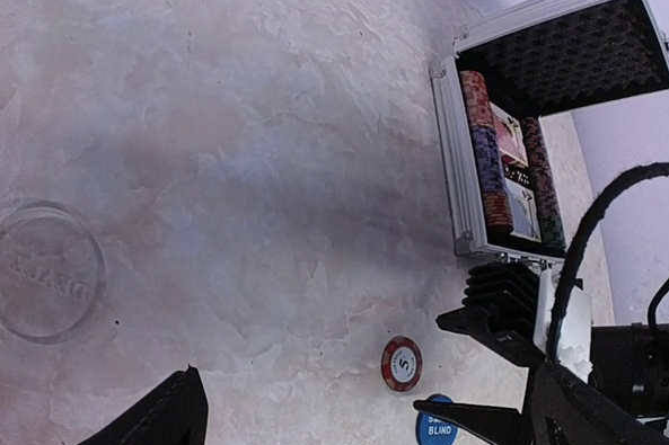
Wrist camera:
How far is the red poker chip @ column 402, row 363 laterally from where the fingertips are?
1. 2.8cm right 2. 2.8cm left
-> 1
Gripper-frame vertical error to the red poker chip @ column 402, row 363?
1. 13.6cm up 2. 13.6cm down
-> 2
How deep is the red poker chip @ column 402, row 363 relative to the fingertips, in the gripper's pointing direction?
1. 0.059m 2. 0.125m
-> 2
